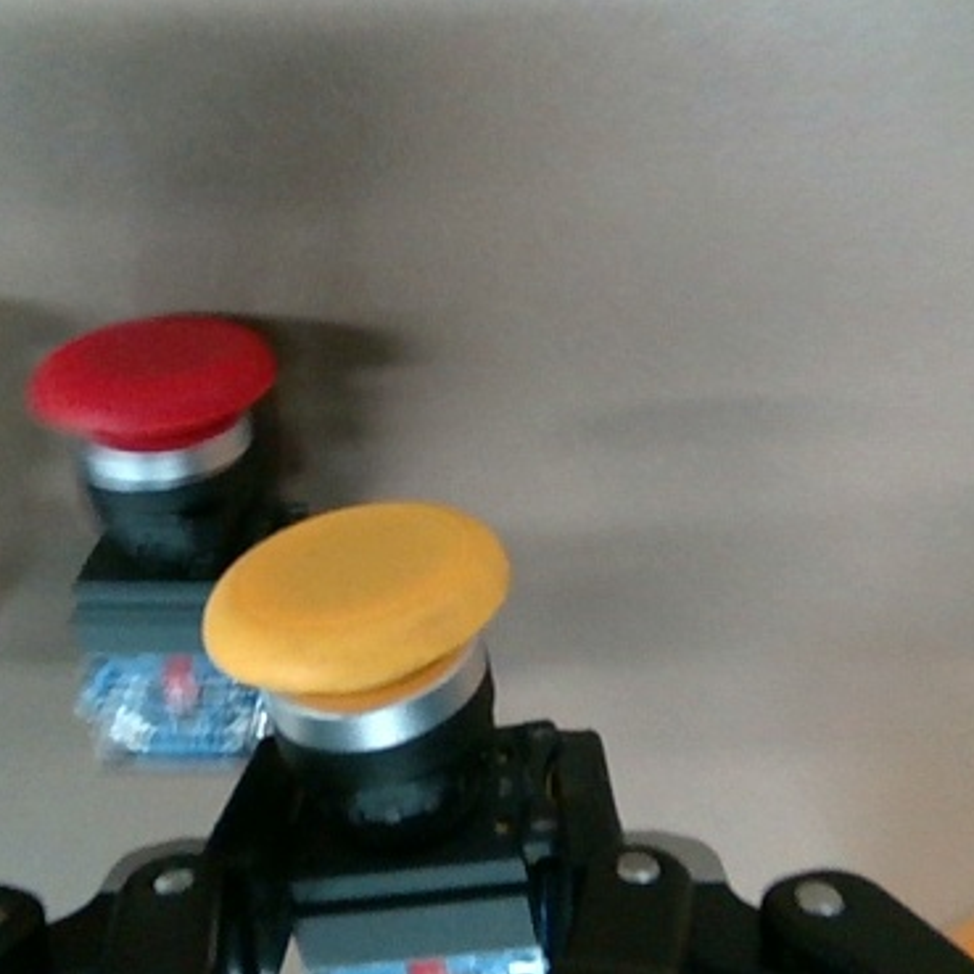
[request] How wide is the yellow button located at 344,605, so I know how far to open the claw?
[A] 0.7 in [B] 1.1 in [C] 2.2 in [D] 1.5 in
[reply] D
[request] Determine whether the red button located at 151,384 is narrower than 0.7 in.
[A] Yes [B] No
[reply] B
